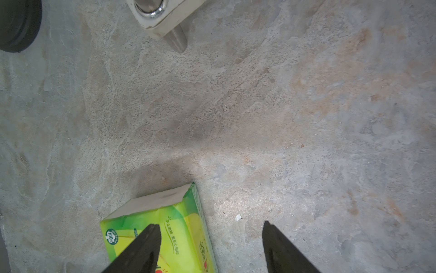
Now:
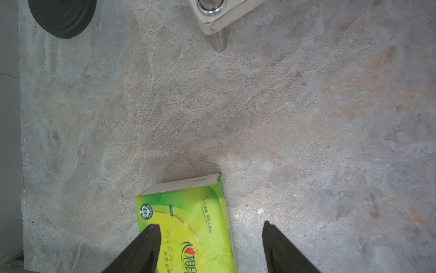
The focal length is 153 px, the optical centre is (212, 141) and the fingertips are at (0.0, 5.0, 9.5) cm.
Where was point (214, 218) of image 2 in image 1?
[180, 239]
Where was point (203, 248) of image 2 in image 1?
[172, 269]
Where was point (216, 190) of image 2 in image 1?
[180, 209]
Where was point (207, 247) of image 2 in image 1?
[176, 268]
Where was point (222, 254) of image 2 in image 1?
[193, 272]
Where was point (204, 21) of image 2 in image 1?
[145, 25]
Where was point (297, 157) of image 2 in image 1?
[271, 160]
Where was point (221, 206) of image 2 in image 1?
[186, 225]
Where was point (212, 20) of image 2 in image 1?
[154, 24]
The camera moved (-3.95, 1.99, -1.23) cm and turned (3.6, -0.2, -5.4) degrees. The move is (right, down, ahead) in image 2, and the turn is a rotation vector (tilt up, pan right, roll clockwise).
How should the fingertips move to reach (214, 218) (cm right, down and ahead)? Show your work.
Match in image 1: (180, 239)
Lens distortion: small
Corrected for the turn = (180, 239) rotated by (-3.6, 0.2, 5.4) degrees = (169, 249)
Parallax in x = 169 − 214 = -45 px
Pixels from centre = 169 − 212 = -43 px
Depth = (focal length × move right − pixels from centre × move ahead) ÷ parallax = (153 × (-3.95) − (-43) × (-1.23)) ÷ (-45) = (-604.35 − 52.89) ÷ (-45) = -657.24 ÷ (-45) = 14.6 cm
Right of the camera ≈ 0.1 cm
Down from the camera ≈ 6.9 cm
Offset = (right, down, depth) − fingertips = (0.1, 6.9, 14.6) − (0.0, 5.0, 9.5) = (0.1, 1.9, 5.1) cm
Between the fingers? no
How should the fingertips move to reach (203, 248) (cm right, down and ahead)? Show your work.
Match in image 1: (172, 269)
Lens distortion: small
Corrected for the turn = (172, 269) rotated by (-3.6, 0.2, 5.4) degrees = (157, 281)
Parallax in x = 157 − 203 = -46 px
Pixels from centre = 157 − 212 = -55 px
Depth = (focal length × move right − pixels from centre × move ahead) ÷ parallax = (153 × (-3.95) − (-55) × (-1.23)) ÷ (-46) = (-604.35 − 67.65) ÷ (-46) = -672 ÷ (-46) = 14.6 cm
Right of the camera ≈ -0.9 cm
Down from the camera ≈ 9.5 cm
Offset = (right, down, depth) − fingertips = (-0.9, 9.5, 14.6) − (0.0, 5.0, 9.5) = (-0.9, 4.5, 5.1) cm
Between the fingers? no
